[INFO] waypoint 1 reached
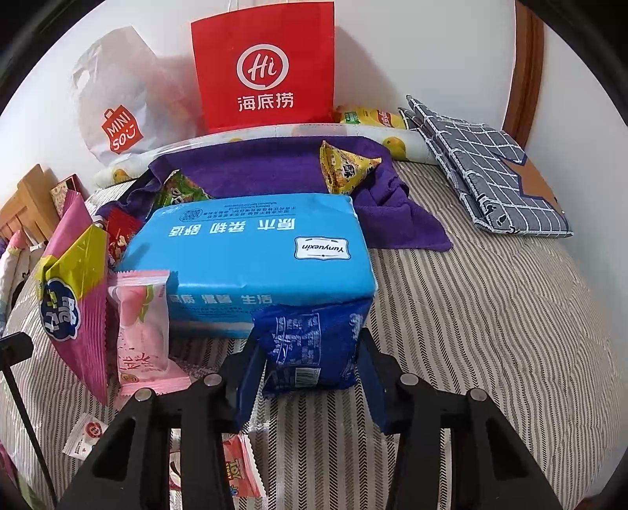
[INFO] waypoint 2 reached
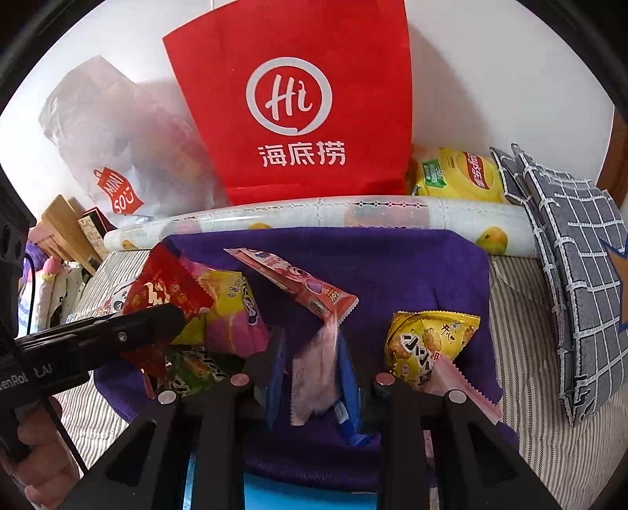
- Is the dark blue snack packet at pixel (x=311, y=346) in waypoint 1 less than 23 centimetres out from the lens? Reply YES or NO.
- YES
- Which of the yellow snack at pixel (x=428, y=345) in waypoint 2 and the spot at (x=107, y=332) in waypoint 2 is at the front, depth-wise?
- the spot at (x=107, y=332) in waypoint 2
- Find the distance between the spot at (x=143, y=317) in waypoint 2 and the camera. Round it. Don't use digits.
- ten centimetres
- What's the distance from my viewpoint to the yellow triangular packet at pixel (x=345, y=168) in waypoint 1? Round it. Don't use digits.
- twenty-three centimetres
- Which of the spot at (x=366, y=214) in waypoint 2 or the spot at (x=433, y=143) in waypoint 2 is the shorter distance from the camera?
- the spot at (x=366, y=214) in waypoint 2
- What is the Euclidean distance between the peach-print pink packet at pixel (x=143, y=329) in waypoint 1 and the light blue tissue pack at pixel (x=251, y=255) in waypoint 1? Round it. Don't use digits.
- seven centimetres
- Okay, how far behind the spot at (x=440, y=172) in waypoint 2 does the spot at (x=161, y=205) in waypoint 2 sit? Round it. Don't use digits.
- four centimetres
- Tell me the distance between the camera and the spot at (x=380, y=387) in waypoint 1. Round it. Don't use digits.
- seven centimetres
